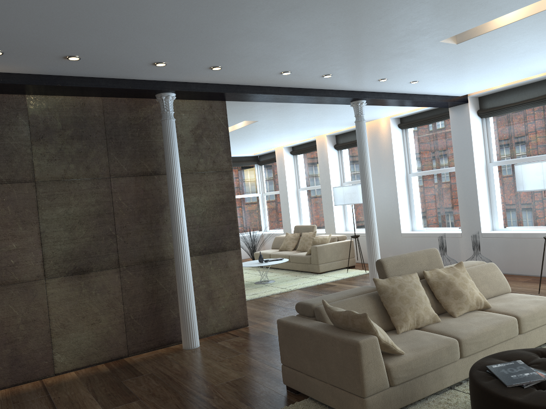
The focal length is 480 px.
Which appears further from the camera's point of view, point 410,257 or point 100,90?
point 100,90

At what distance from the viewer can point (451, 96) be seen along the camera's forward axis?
7909mm

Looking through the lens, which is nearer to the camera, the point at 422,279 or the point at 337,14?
the point at 337,14

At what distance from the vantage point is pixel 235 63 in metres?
4.90

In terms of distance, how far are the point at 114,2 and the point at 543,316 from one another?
14.2ft

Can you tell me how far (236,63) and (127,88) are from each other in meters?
1.19

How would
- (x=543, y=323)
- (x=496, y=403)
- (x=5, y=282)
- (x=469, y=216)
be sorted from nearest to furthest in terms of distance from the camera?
(x=496, y=403) → (x=543, y=323) → (x=5, y=282) → (x=469, y=216)

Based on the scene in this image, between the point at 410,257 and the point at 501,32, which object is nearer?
the point at 410,257

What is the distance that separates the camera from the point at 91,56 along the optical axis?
4252 mm

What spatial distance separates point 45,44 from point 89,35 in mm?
407

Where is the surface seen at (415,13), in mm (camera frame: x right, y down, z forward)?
(1188, -1593, 4007)

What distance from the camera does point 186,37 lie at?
13.2 feet

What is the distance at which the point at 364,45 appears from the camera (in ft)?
15.6

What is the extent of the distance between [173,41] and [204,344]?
3336 millimetres

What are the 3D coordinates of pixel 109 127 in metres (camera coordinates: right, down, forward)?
(-1.82, -0.86, 5.37)

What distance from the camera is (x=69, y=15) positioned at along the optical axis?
3375 millimetres

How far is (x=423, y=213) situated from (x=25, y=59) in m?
7.59

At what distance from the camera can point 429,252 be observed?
4635 mm

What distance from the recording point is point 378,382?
3.21 metres

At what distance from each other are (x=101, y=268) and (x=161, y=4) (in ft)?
9.95

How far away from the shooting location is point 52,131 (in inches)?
199

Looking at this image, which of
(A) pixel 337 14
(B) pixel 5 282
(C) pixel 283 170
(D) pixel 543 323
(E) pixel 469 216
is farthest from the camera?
(C) pixel 283 170

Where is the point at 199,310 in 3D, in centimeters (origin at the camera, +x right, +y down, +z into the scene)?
(-88, 129, 583)
